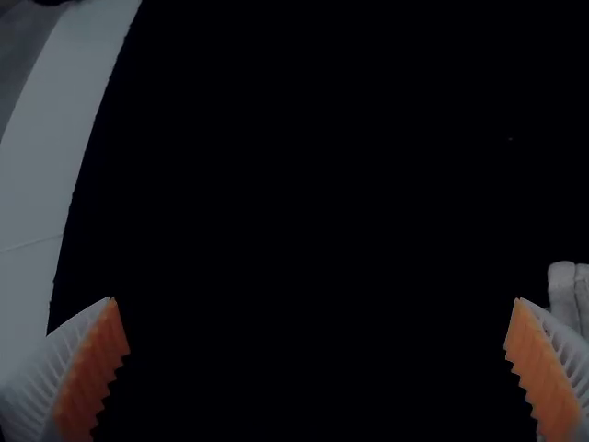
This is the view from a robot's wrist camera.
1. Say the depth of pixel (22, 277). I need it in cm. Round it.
Depth: 37 centimeters.
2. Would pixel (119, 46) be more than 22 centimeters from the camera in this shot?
yep
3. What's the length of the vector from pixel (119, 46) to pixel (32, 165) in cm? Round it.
Estimated: 16 centimeters.
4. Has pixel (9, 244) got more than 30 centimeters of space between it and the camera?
yep
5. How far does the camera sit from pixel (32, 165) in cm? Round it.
Depth: 44 centimeters.
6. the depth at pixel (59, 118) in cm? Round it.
46 centimeters, roughly.
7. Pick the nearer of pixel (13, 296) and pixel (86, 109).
It looks like pixel (13, 296) is nearer.
